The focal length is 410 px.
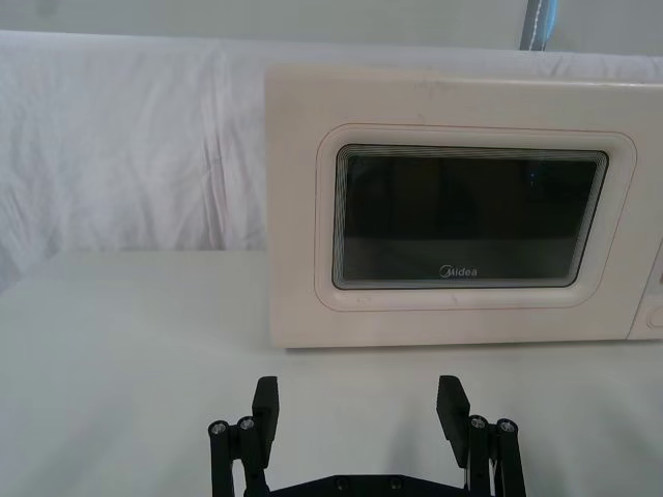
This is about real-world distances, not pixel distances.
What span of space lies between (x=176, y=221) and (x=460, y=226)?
1.645 ft

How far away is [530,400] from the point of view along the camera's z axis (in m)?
0.342

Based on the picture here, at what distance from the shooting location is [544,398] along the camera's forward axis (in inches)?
13.58

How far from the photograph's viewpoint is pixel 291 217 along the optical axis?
0.327 meters

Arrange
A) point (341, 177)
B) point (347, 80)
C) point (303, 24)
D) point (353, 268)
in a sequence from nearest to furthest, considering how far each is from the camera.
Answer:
point (347, 80), point (341, 177), point (353, 268), point (303, 24)

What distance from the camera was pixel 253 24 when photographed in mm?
821

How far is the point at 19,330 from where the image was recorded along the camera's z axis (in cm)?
42.3

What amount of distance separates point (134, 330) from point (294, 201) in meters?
0.244

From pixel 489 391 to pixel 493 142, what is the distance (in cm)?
20.8

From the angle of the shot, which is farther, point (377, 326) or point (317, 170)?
point (377, 326)

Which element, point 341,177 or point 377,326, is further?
point 377,326

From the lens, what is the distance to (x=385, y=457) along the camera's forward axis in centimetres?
29.0

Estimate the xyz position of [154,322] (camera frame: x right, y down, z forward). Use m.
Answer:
(-0.196, 0.080, 0.446)

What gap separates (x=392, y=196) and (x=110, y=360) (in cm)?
30.3

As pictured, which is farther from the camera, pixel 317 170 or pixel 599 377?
pixel 599 377

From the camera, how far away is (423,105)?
302mm

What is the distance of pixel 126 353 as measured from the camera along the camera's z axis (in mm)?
396

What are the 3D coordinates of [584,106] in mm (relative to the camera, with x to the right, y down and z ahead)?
(194, -111, 315)

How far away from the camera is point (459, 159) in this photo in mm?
326

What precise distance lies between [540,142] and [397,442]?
0.257m

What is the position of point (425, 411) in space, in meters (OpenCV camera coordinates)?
(0.073, 0.131, 0.330)

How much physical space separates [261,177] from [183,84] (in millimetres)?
179

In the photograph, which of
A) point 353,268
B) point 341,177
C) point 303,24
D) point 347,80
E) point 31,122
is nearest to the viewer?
point 347,80
